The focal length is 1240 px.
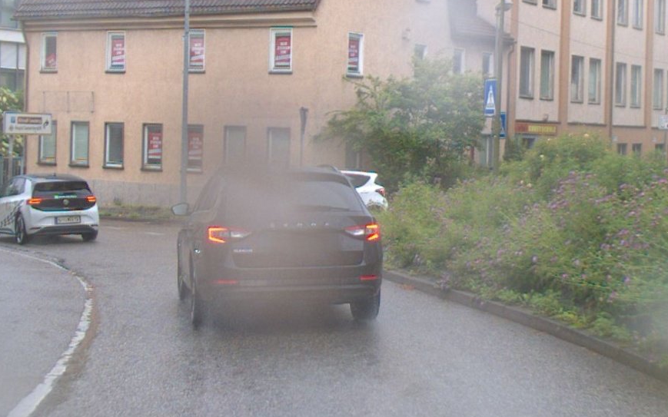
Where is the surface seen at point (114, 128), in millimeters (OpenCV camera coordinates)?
(-8167, -2863, 47263)

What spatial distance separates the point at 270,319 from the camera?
1071 cm

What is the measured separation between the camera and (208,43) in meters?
41.3

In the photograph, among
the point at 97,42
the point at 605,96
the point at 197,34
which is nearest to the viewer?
the point at 197,34

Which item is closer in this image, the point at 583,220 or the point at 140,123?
the point at 583,220

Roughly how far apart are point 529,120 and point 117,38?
55.2 feet

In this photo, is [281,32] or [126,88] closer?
[281,32]

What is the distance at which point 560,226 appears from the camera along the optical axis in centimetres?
1172

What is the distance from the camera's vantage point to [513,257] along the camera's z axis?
12.6 meters

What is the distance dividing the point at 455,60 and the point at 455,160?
324 centimetres

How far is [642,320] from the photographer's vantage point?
9.87 meters

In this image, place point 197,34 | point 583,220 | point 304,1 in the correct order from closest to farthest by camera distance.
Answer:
point 583,220, point 304,1, point 197,34

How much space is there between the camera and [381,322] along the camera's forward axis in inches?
459

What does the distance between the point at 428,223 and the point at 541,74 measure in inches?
1363

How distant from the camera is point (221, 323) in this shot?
10830mm

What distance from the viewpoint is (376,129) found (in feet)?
133

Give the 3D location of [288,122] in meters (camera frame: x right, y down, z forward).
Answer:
(-1.42, -2.59, 39.46)

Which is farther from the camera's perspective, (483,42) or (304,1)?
(483,42)

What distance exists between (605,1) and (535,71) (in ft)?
25.7

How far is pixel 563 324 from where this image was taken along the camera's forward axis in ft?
34.9

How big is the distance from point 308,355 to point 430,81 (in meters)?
29.9

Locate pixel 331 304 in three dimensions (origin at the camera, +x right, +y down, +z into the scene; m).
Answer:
(-0.01, 0.80, 10.99)

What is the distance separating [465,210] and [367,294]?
595cm
